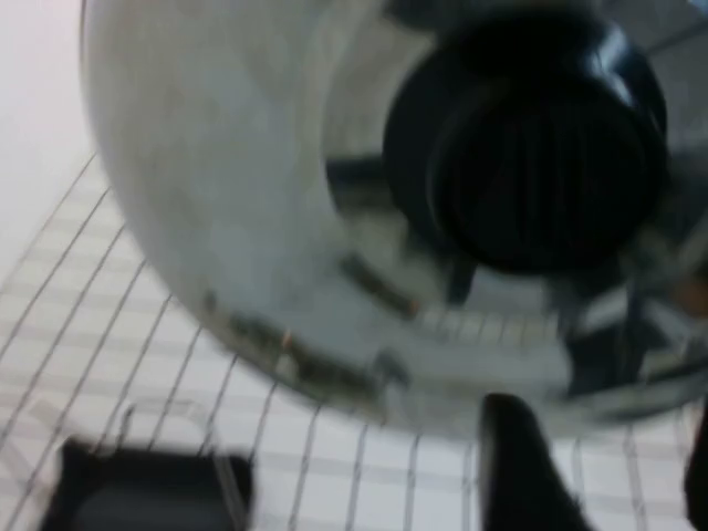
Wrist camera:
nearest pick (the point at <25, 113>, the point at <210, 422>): point at <210, 422>
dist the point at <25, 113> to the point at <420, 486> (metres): 0.569
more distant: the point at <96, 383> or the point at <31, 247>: point at <31, 247>
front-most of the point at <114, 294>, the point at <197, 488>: point at <197, 488>
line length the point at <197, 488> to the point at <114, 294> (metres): 0.234
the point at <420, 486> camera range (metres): 0.503
